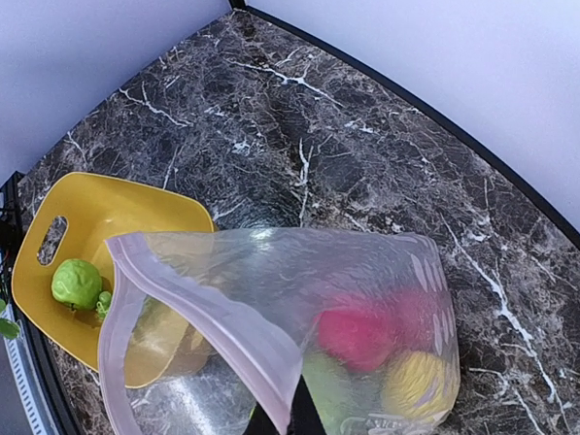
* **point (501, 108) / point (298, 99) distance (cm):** 31.3
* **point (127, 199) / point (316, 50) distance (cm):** 42.5
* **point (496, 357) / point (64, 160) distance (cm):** 83.7
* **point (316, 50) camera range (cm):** 57.0
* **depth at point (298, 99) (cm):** 52.2
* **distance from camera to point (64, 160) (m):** 0.605
